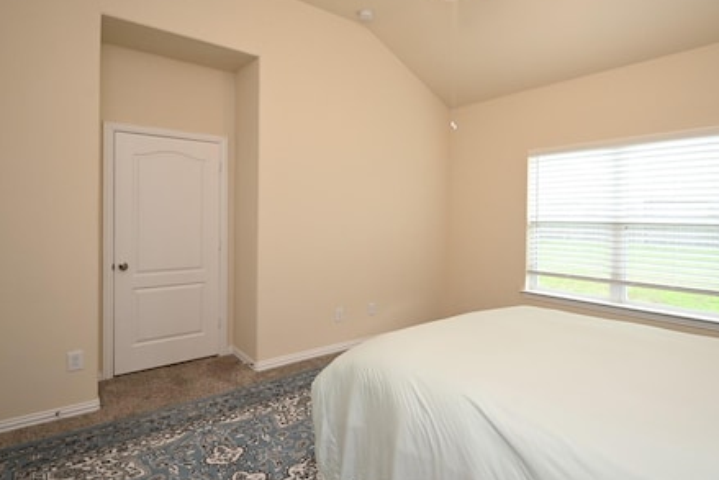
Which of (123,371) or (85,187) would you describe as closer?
(85,187)

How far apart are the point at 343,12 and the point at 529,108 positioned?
1.95m

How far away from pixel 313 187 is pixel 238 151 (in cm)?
74

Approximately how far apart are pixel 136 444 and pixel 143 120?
239 cm

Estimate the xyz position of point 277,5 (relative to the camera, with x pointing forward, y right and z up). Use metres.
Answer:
(3.53, -0.64, 1.95)

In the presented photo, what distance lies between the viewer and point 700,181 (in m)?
2.77

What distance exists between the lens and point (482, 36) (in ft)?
11.4

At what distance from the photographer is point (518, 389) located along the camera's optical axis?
1361 mm

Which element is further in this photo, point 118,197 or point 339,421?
point 118,197

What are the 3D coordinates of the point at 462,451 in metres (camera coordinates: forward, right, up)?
(1.29, 0.33, -0.64)

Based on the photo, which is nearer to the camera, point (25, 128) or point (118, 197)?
point (25, 128)

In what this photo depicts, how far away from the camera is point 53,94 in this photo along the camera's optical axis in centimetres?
285

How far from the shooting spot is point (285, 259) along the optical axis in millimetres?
3707

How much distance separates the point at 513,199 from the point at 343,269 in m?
1.81

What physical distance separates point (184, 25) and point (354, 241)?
7.12 ft

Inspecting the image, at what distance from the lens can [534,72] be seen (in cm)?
358

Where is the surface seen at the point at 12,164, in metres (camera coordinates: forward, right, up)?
(2.77, -1.98, 0.45)

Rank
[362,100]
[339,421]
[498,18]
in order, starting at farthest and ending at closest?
[362,100] → [498,18] → [339,421]

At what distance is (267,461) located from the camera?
7.52 feet

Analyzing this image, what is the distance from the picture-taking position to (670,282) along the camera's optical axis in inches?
117

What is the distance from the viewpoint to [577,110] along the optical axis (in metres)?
3.45

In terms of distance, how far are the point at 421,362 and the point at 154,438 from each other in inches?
70.4

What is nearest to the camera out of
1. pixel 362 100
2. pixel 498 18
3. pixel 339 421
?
pixel 339 421
